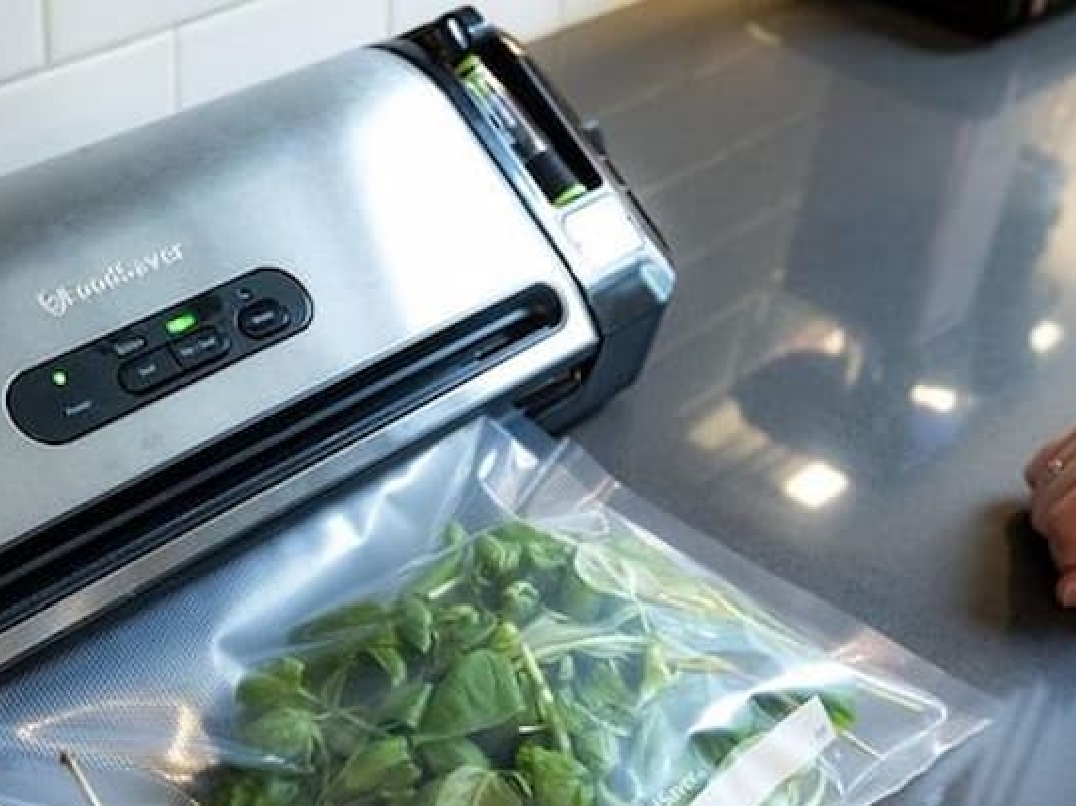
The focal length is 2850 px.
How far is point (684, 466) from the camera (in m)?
1.118
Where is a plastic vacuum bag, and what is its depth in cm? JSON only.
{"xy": [445, 782], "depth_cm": 88.6}
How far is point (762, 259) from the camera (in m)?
1.253
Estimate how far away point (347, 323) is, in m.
1.027
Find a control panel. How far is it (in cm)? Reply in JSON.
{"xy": [155, 357], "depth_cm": 98.7}
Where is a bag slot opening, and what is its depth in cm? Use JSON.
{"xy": [153, 514], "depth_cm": 97.6}
